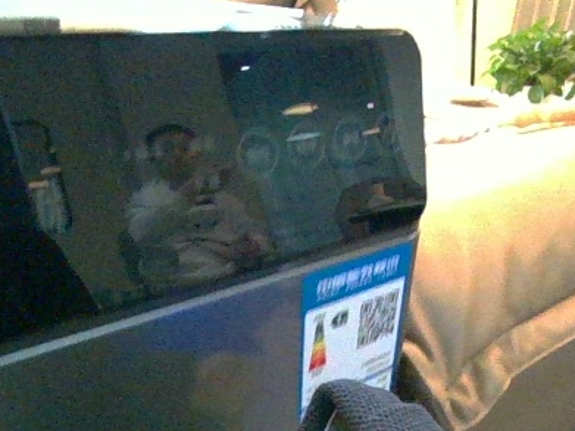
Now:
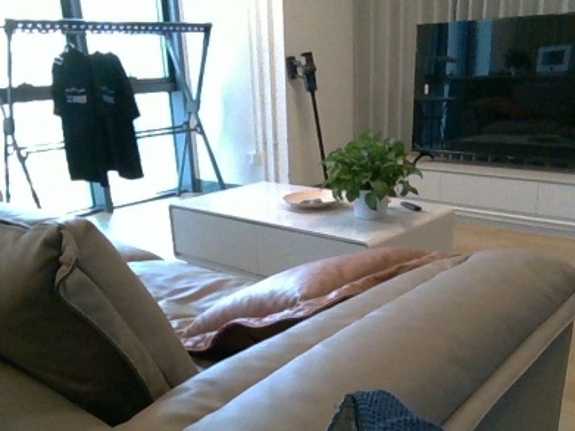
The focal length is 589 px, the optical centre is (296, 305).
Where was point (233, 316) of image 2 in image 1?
hidden
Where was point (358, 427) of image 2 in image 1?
on the gripper
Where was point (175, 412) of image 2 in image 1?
hidden
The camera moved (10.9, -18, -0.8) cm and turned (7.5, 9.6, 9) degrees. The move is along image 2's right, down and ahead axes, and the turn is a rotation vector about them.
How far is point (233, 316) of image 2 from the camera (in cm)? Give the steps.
Same point in image 1: hidden, so can't triangulate
Depth by eye ~ 115.8 cm
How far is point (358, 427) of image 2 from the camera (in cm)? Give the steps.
Same point in image 1: it moves with the camera, so can't triangulate
Depth by eye ~ 8.6 cm
